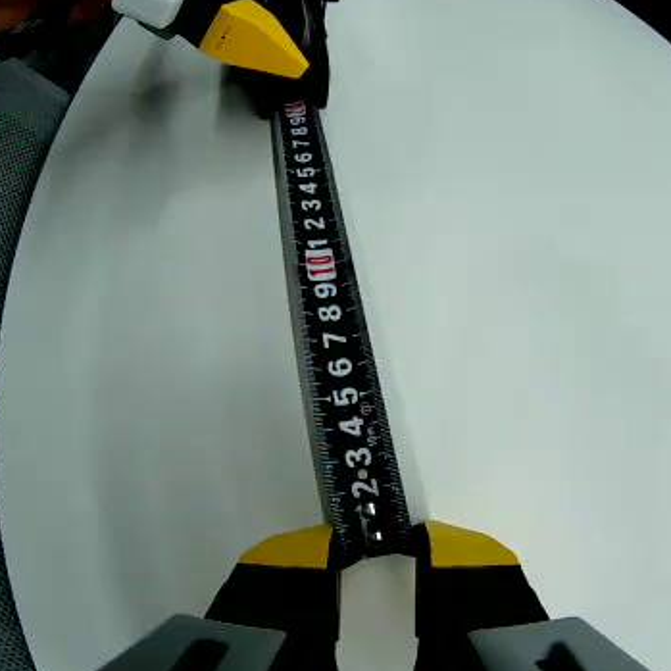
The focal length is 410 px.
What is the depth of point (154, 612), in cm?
11.3
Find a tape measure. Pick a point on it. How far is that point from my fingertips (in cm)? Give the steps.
Where the fingertips would meet: at (390, 508), depth ≈ 12.5 cm
Tape measure: at (347, 416), depth ≈ 12.0 cm
Forward = object depth - fingertip depth = 12.0 - 12.5 = -0.5 cm
Right of the fingertips ≈ -1.3 cm
Down from the fingertips ≈ -3.4 cm
Straight-line distance = √(forward² + right² + down²) = √((-0.5)² + (-1.3)² + (-3.4)²) = 3.7 cm
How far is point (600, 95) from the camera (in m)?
0.201
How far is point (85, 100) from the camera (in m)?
0.233
